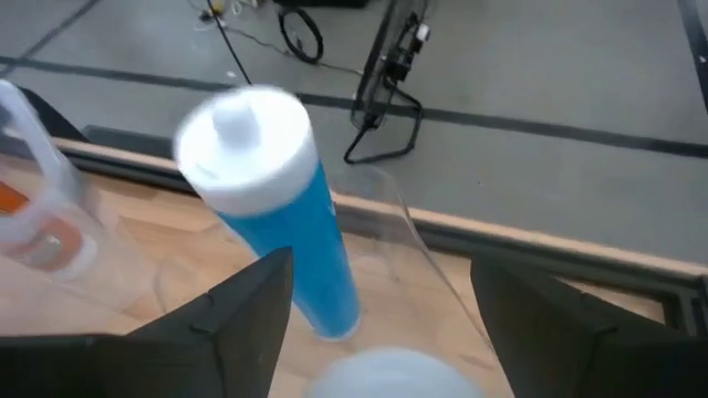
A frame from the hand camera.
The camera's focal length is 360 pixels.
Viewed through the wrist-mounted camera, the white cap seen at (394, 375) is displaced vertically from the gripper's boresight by 168 millimetres down.
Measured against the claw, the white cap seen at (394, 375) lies right.
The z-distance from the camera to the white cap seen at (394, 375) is 277 millimetres.
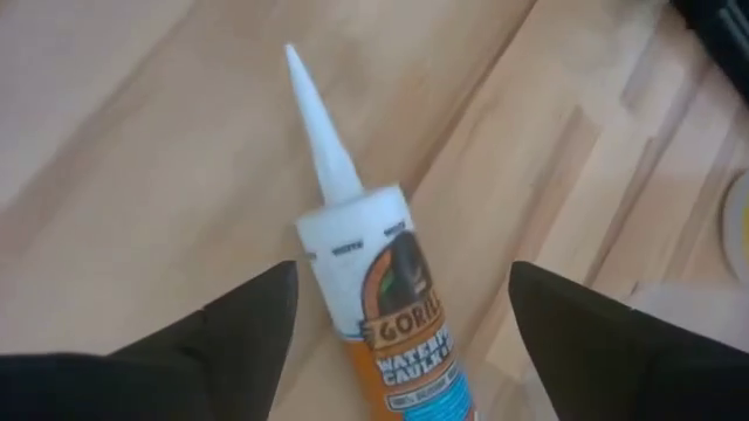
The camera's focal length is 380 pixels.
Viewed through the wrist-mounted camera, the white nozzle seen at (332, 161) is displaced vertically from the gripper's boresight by 19 millimetres up.
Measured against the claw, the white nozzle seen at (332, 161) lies left.
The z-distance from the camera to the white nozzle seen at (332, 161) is 160 millimetres.
